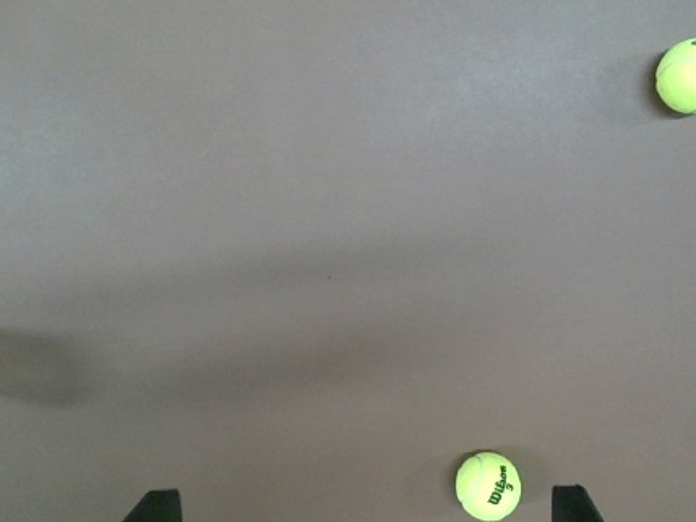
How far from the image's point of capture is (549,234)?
0.623 meters

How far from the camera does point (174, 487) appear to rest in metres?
0.730

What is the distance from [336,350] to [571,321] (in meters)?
0.250

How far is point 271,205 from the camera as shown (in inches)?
25.81

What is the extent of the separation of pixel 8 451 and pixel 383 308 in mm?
463

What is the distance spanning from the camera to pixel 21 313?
71.4cm

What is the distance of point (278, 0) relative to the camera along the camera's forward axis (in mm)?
618

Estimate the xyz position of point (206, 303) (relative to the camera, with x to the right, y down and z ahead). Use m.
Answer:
(-0.149, 0.046, 0.684)

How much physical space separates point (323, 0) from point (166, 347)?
0.396 m

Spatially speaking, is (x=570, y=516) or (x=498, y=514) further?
(x=498, y=514)

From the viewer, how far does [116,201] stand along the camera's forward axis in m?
0.677

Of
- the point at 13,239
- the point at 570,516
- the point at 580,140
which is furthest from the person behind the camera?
the point at 13,239

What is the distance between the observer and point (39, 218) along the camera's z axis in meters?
0.691

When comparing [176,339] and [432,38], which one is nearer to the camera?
[432,38]

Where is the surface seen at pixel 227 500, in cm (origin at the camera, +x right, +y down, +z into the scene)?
(-13.5, 27.2, 72.4)

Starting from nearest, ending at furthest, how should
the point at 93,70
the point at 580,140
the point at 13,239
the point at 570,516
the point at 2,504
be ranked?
the point at 570,516
the point at 580,140
the point at 93,70
the point at 13,239
the point at 2,504

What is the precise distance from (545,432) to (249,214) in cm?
39.2

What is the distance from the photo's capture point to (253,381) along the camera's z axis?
0.694m

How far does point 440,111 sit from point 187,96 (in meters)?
0.253

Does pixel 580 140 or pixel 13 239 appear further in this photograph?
pixel 13 239

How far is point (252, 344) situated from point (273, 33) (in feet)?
1.050

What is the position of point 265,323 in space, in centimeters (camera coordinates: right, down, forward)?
(-8.7, 6.7, 68.0)

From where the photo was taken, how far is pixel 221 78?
0.639 metres
